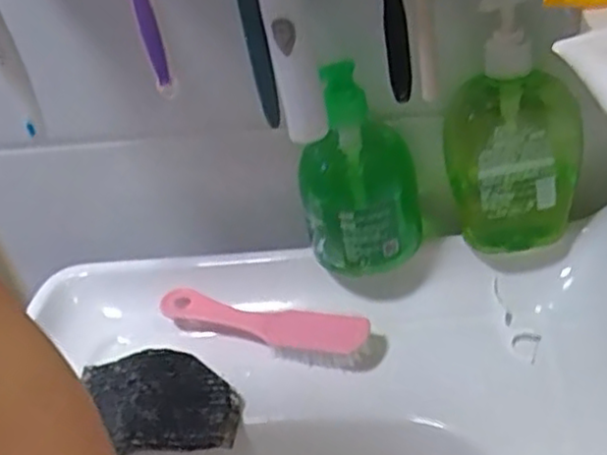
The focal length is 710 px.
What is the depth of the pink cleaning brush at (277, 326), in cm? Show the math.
Edge pixels: (159, 307), (369, 341)
Physical size parallel to the image plane ≈ 15.5 cm
Size in pixels = √((369 − 159)² + (341 − 307)²) = 213 px
Depth = focal length × physical size ÷ size in pixels = 710 × 15.5 ÷ 213 = 51.7 cm
